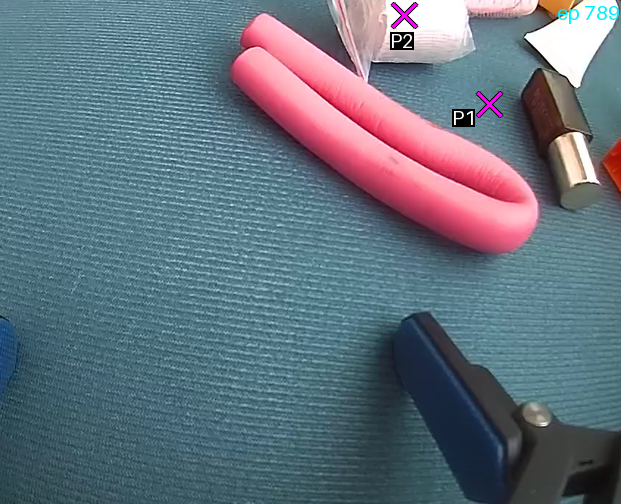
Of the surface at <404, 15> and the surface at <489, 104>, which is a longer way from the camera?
The surface at <489, 104>.
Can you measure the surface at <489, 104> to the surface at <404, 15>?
56 mm.
